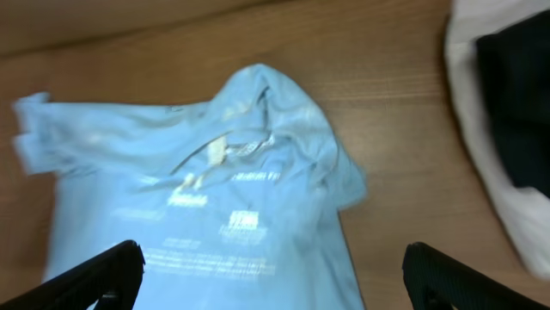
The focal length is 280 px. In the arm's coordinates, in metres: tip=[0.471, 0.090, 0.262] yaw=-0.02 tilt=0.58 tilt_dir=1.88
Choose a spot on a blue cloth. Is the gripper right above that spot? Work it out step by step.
Blue cloth: pixel (218, 179)
Where the gripper would land: (316, 205)
Offset right in the picture: about -0.137 m
Offset up in the picture: about 0.033 m
Picture right, in the arm's axes = (cos(yaw), sin(yaw)) = (cos(-0.02), sin(-0.02)) = (1.000, -0.020)
Picture up, in the arm's axes = (-sin(yaw), cos(yaw)) = (0.020, 1.000)
Move = offset right * picture right + offset up * picture up = -0.137 * (1.000, -0.020) + 0.033 * (0.020, 1.000) = (-0.136, 0.036) m
New position = tip + move = (0.471, 0.090) + (-0.136, 0.036) = (0.335, 0.126) m
Distance to move = sqrt((-0.136)^2 + 0.036^2) = 0.141 m
Lined up (within 0.02 m)? 0.141 >= 0.02, so no
